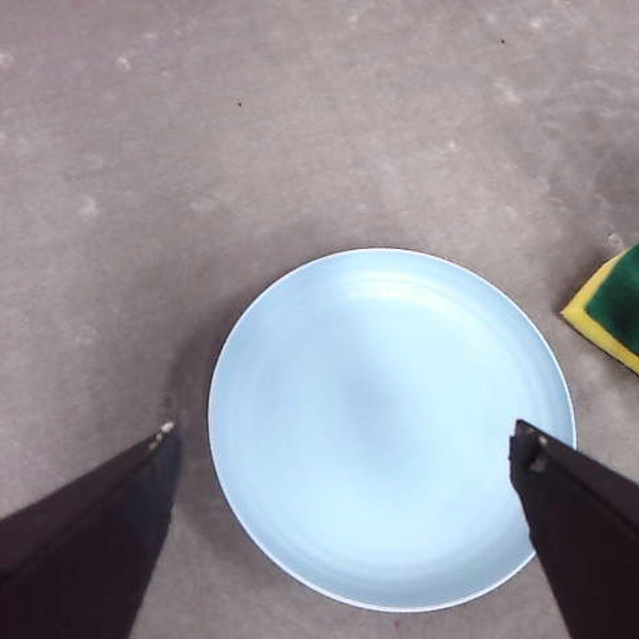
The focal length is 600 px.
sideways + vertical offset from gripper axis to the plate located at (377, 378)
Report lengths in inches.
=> right 0.7 inches, down 3.4 inches
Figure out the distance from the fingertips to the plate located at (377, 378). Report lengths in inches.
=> 8.9 inches
